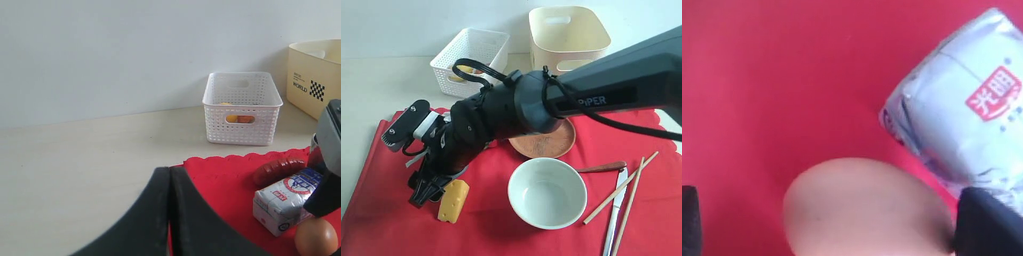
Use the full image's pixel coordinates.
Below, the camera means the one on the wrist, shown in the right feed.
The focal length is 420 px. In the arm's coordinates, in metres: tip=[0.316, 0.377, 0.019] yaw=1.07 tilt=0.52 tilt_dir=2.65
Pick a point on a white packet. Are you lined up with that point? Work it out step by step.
White packet: at (998, 134)
Going straight down, the gripper lands at: (831, 215)
Error right in the picture ~ 0.048 m
Error up in the picture ~ 0.025 m
Picture right, in the arm's axes = (cos(yaw), sin(yaw)) = (cos(1.07), sin(1.07)) = (0.480, 0.877)
Picture up, in the arm's axes = (-sin(yaw), cos(yaw)) = (-0.877, 0.480)
Move = error right * picture right + error up * picture up = 0.048 * (0.480, 0.877) + 0.025 * (-0.877, 0.480) = (0.001, 0.054) m
Target = tip + move = (0.316, 0.377) + (0.001, 0.054) = (0.317, 0.431) m
Distance to move = sqrt(0.001**2 + 0.054**2) = 0.054 m
Lined up (within 0.02 m)? 0.054 >= 0.02, so no
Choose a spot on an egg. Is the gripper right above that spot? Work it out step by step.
Egg: at (866, 240)
Going straight down, the gripper lands at: (831, 215)
Error right in the picture ~ 0.011 m
Error up in the picture ~ -0.007 m
Picture right, in the arm's axes = (cos(yaw), sin(yaw)) = (cos(1.07), sin(1.07)) = (0.480, 0.877)
Picture up, in the arm's axes = (-sin(yaw), cos(yaw)) = (-0.877, 0.480)
Move = error right * picture right + error up * picture up = 0.011 * (0.480, 0.877) + (-0.007) * (-0.877, 0.480) = (0.011, 0.006) m
Target = tip + move = (0.316, 0.377) + (0.011, 0.006) = (0.327, 0.383) m
Distance to move = sqrt(0.011**2 + 0.006**2) = 0.013 m
Lined up (within 0.02 m)? 0.013 < 0.02, so yes
